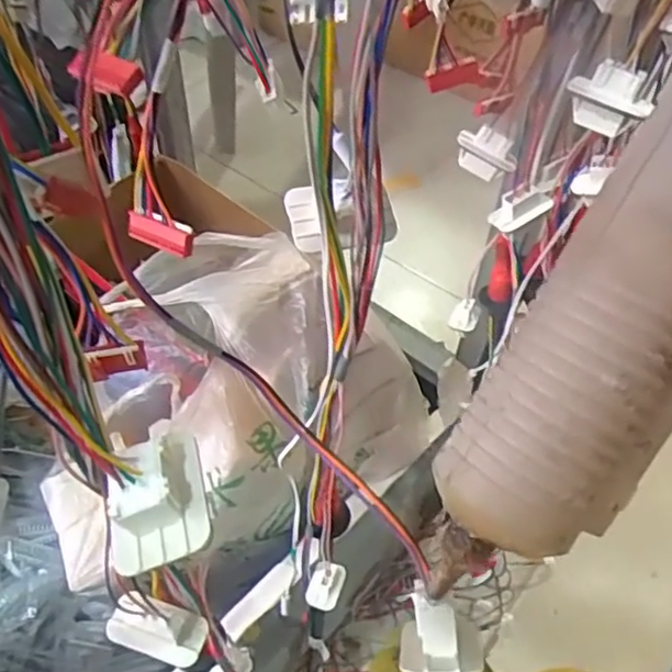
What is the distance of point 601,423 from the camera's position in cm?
15.7

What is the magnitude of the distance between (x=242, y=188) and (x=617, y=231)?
4.519 feet

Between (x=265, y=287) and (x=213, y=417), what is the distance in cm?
10.2

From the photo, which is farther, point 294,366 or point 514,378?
point 294,366

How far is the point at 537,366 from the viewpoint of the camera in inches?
6.45

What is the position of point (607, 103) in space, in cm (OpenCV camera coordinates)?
(13.7, -11.7, 34.6)

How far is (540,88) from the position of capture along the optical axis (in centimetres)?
39.8

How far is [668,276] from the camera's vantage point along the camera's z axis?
0.153 m

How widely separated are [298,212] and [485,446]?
0.474ft

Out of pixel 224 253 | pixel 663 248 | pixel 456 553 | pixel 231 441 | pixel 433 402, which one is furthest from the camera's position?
pixel 433 402

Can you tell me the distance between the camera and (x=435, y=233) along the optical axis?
1.205 m

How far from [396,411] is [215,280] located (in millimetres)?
208

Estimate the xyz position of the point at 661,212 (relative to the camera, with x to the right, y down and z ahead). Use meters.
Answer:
(0.073, -0.028, 0.154)

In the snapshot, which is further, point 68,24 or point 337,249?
point 68,24

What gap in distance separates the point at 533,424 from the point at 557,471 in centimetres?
1.2

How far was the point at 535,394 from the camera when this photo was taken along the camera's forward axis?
0.162m

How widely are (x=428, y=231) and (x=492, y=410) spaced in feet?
3.477

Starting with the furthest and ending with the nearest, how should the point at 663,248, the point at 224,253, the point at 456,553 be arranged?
1. the point at 224,253
2. the point at 456,553
3. the point at 663,248

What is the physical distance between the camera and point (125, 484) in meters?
0.191

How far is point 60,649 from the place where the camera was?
0.610 metres

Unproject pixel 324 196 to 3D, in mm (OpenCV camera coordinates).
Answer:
(-4, -51, 250)

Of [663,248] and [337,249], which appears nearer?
[663,248]

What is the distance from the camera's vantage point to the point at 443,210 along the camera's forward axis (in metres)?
1.197
